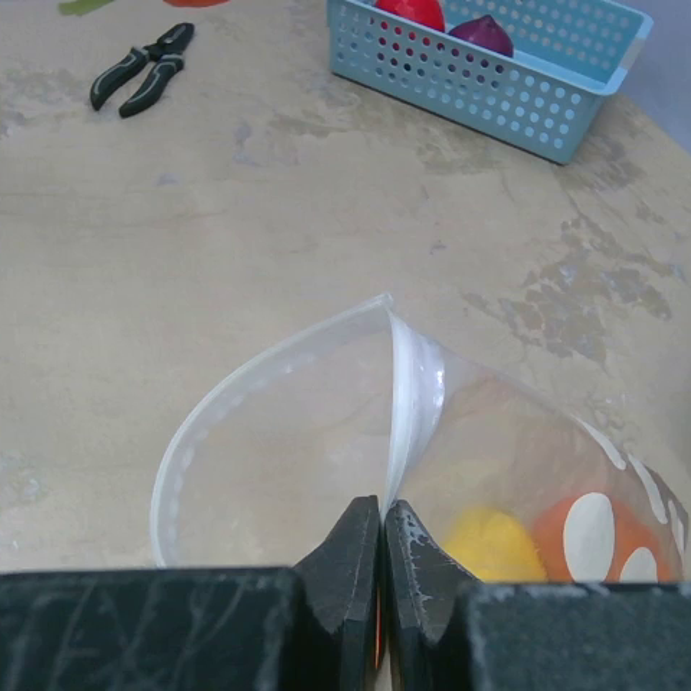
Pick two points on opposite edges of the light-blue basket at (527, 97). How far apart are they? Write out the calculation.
Physical size: about 26.1 cm
Edges: (356, 82), (622, 82)
Size in pixels = 622 - 356 = 266 px
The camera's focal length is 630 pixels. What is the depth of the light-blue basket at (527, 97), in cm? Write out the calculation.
Distance from the camera = focal length * physical size / size in pixels = 630 * 26.1 / 266 = 61.8 cm
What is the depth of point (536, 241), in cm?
53.7
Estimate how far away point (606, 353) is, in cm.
46.9
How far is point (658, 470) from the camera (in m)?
0.412
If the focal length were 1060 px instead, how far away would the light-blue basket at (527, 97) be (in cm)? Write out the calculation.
Distance from the camera = focal length * physical size / size in pixels = 1060 * 26.1 / 266 = 104.0 cm
